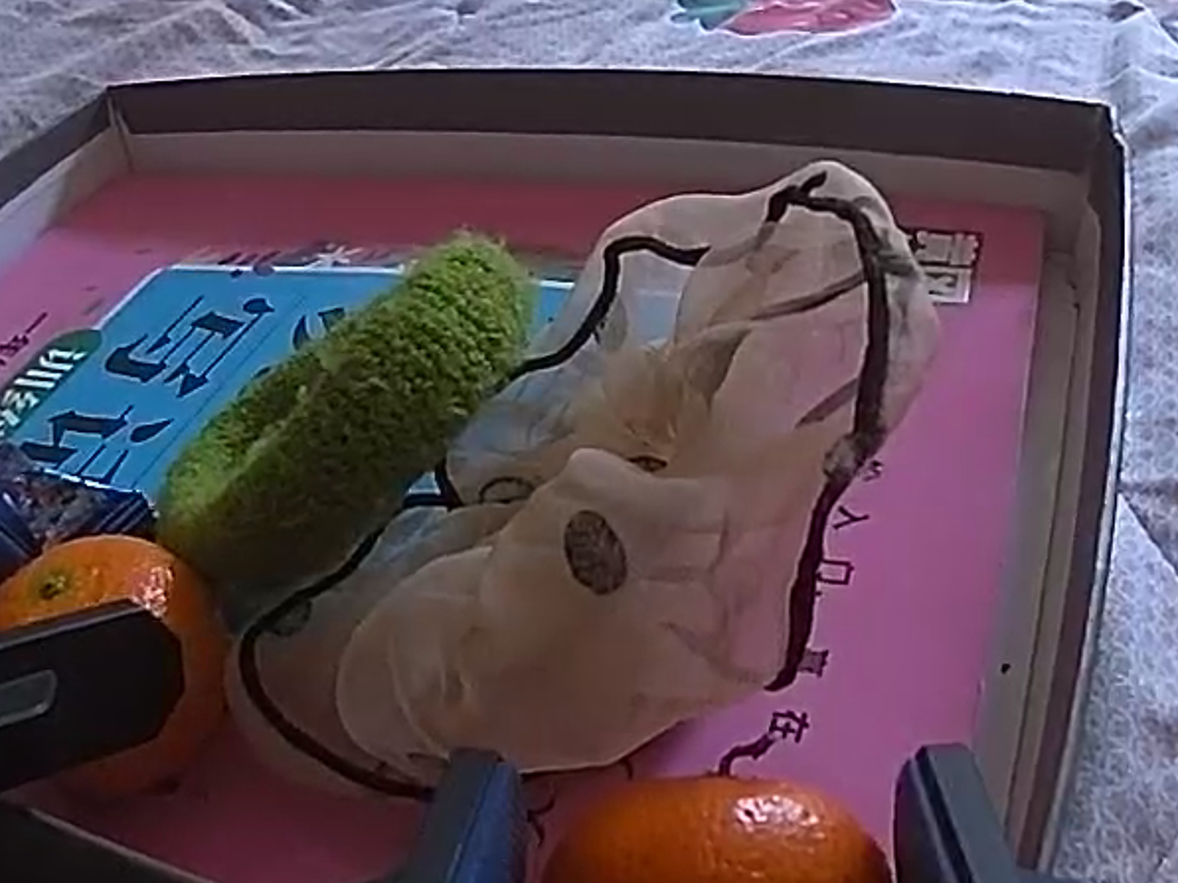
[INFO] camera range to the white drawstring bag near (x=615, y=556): 131 mm
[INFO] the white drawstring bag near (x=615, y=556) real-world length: 95 mm
